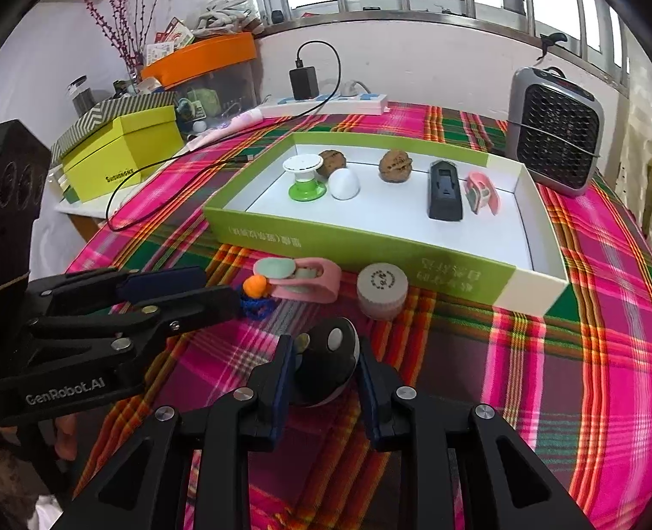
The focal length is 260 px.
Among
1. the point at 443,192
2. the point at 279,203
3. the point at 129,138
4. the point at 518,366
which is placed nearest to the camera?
the point at 518,366

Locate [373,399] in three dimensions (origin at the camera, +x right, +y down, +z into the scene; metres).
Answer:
(0.015, 0.041, 0.074)

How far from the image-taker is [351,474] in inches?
3.38

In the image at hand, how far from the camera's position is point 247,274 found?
0.172 m

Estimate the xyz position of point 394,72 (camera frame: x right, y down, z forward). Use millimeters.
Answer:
(149, -419, 445)

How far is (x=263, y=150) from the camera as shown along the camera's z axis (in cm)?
32.2

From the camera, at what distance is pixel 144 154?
34.2 cm

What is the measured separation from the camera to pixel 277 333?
140 millimetres

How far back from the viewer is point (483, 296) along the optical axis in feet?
0.417

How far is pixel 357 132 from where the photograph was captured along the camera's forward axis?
325 millimetres

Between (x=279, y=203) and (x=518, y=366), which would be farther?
(x=279, y=203)

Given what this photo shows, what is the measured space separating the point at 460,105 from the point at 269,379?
60.9 centimetres

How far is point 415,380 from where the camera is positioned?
0.369 ft

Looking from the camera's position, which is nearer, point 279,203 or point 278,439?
point 278,439

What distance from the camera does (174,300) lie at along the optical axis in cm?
10.0

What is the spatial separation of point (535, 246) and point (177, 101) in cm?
70.2

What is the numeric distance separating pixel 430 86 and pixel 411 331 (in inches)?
21.64

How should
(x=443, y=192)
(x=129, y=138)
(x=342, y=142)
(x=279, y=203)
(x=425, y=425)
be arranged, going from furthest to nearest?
1. (x=129, y=138)
2. (x=342, y=142)
3. (x=279, y=203)
4. (x=443, y=192)
5. (x=425, y=425)

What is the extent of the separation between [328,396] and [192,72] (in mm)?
604

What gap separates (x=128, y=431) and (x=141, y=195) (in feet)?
1.093

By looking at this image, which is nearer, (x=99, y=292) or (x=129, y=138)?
(x=99, y=292)

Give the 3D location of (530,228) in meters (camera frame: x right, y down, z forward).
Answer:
(0.157, -0.030, 0.156)

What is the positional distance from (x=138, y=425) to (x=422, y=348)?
6.62 inches
